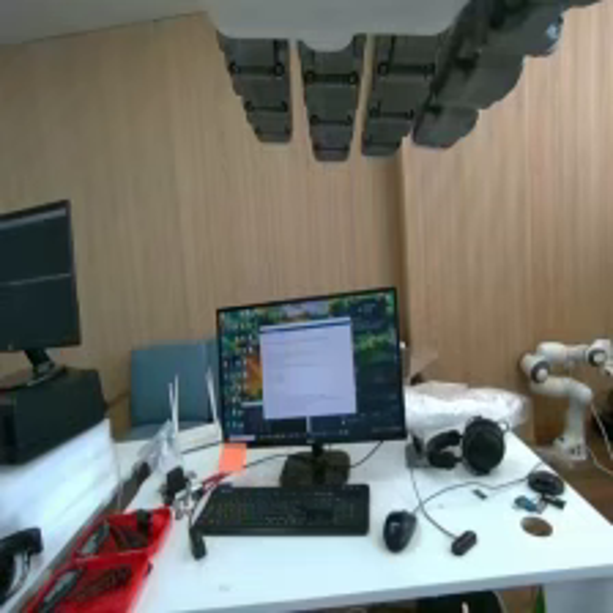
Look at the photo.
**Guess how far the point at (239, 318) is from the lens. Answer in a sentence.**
The depth at the point at (239, 318) is 1.14 m.

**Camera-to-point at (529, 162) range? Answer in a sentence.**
The distance from the camera to the point at (529, 162) comes out to 2.54 m.

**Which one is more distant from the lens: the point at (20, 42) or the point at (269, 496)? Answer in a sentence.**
Measured from the camera, the farther of the point at (20, 42) and the point at (269, 496) is the point at (20, 42).

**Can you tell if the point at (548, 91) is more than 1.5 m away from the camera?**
Yes.

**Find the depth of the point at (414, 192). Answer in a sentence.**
The distance from the camera to the point at (414, 192) comes out to 2.54 m.

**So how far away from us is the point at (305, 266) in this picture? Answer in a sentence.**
The distance from the camera to the point at (305, 266) is 2.75 m.

